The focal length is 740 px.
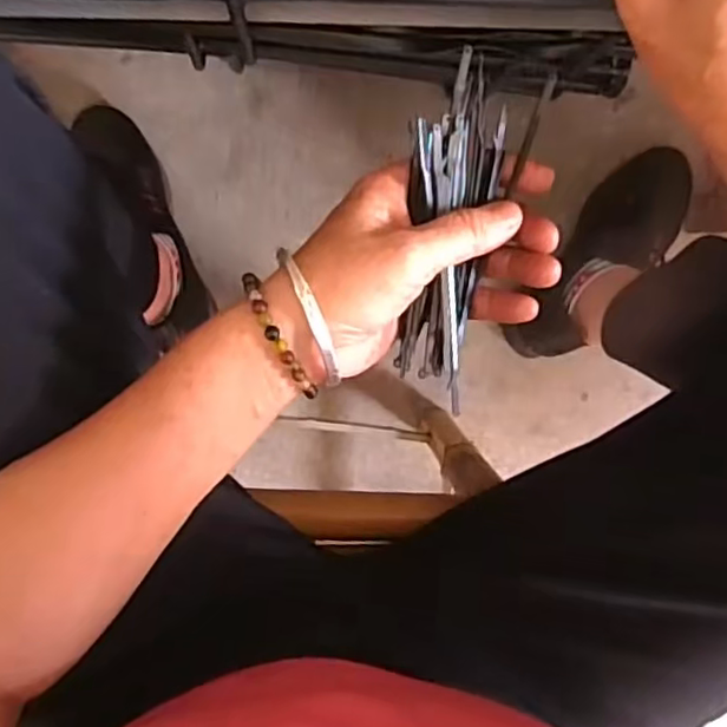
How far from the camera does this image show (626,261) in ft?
2.43

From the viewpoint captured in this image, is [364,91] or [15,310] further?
[364,91]

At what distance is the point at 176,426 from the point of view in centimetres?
30.2

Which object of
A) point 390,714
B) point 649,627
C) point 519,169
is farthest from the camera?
point 649,627

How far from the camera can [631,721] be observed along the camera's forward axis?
0.42 m

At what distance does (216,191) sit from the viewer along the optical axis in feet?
2.49

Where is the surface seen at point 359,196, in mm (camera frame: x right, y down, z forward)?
(-2, -71, 312)

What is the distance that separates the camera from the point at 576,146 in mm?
754

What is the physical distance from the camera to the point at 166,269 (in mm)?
630

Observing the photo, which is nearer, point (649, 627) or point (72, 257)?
point (72, 257)

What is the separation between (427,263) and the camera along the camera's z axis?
297 millimetres

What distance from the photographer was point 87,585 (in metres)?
0.31

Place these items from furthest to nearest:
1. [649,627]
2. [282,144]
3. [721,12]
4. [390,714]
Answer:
[282,144], [649,627], [390,714], [721,12]

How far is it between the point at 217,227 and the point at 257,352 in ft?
1.62

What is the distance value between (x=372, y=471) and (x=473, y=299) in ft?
1.66

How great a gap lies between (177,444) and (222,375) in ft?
0.11

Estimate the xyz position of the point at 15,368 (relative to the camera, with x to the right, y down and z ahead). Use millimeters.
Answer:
(-151, 2, 319)

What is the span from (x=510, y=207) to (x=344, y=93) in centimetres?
48.9

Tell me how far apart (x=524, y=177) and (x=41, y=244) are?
0.694ft

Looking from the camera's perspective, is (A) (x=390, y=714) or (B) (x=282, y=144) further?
(B) (x=282, y=144)

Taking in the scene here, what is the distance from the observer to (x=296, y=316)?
297 millimetres

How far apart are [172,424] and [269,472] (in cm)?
51.7

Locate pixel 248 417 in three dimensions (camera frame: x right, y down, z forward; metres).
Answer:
(-0.050, 0.023, 0.317)
